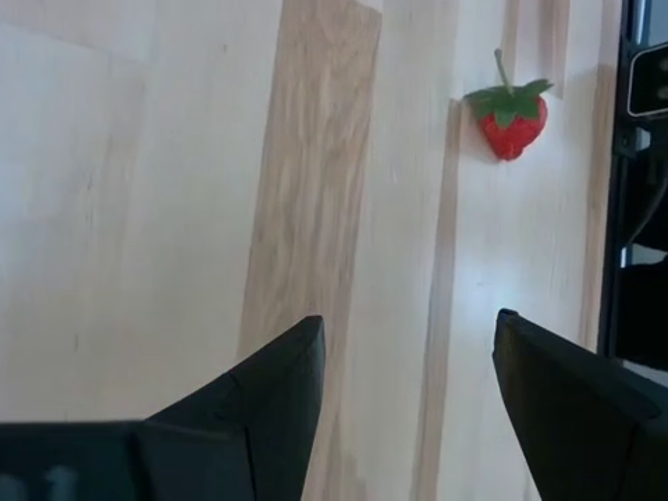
Query: Can you tell how far the spot at (x=443, y=84) is from the camera in centimeters? Roughly is fine. Format: JSON
Result: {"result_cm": 22}
Query: What is the depth value of the spot at (x=390, y=395) in centimeters? Roughly is fine. Format: JSON
Result: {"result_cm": 21}
Query: More than 40 centimeters between the camera and the spot at (x=430, y=322)? Format: JSON
Result: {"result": false}
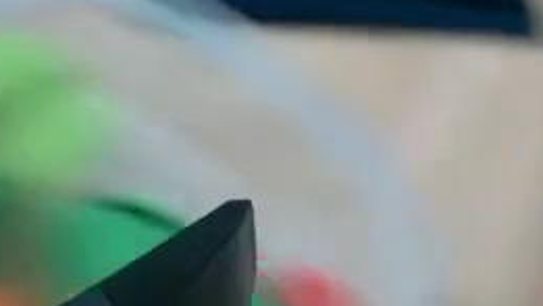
Query: Can you tell how far the spot at (x=519, y=234) is from the camera in centimeters? Roughly is fine. Format: JSON
Result: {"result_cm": 28}
Query: What is the depth value of the spot at (x=523, y=28) in centimeters? Roughly is fine. Format: JSON
Result: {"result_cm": 35}
Query: More than 10 centimeters between the camera and the spot at (x=286, y=234)? Format: JSON
Result: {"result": true}
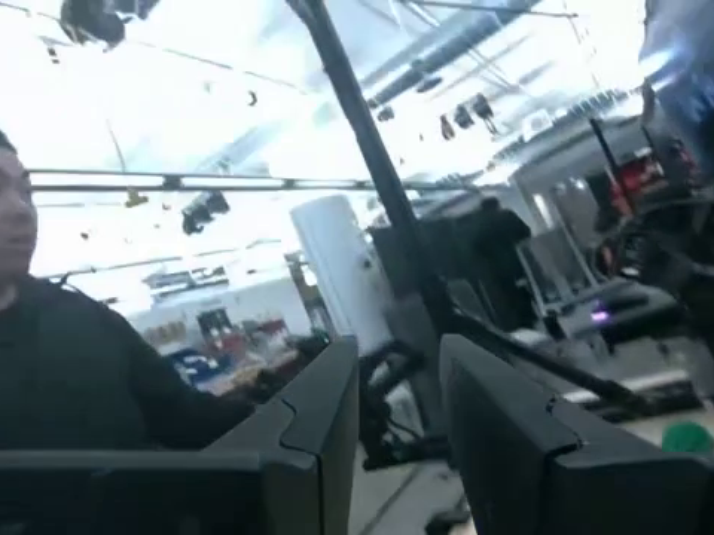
Query: Can you tell how far the spot at (x=140, y=110) is from the camera in centimeters? Roughly is fine. Format: JSON
Result: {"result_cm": 316}
Query: What is the depth value of the spot at (x=551, y=162) in centimeters? Roughly is fine. Format: JSON
Result: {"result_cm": 470}
Query: More than 740 centimeters between the camera and the spot at (x=137, y=158)? Format: JSON
Result: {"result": false}
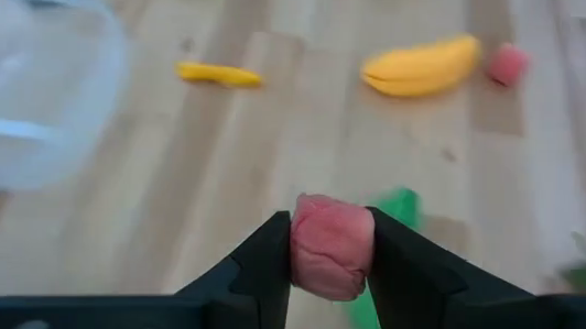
Query: Can you tell how far the spot at (x=94, y=138) is from the camera in centimeters? Roughly is fine. Format: JSON
Result: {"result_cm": 27}
Query: What is the depth value of the spot at (x=118, y=200) in centimeters? Roughly is fine. Format: JSON
Result: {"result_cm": 25}
Query: More than 10 centimeters between the camera and the spot at (x=150, y=227)? Format: JSON
Result: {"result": true}
